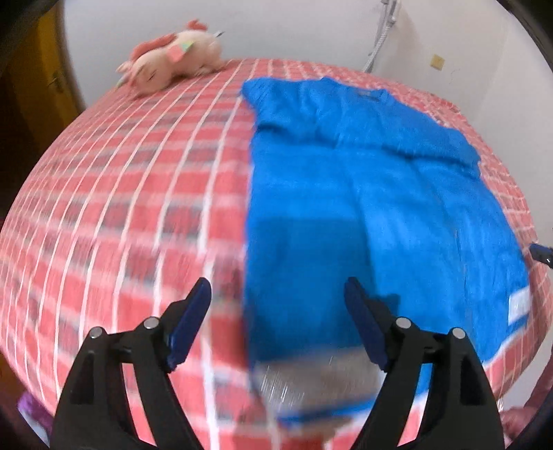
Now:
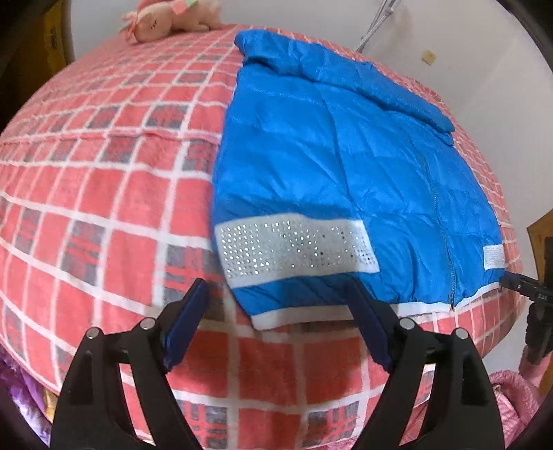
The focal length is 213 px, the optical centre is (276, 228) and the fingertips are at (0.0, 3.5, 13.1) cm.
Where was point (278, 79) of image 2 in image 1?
[294, 149]
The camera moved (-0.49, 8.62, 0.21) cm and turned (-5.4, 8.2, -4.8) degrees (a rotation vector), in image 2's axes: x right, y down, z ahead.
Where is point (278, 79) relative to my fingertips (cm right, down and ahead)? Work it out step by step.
Same point in image 1: (294, 149)
Lens distortion: too large to triangulate
Depth by eye ≈ 23.0 cm
Right of the camera ≈ 0.2 cm
Down from the camera ≈ -19.6 cm
From the fingertips = (right, down, depth) - fingertips = (0.2, -19.6, 23.0) - (0.0, 3.5, 13.1) = (0.2, -23.1, 9.9) cm
Between the fingers? no
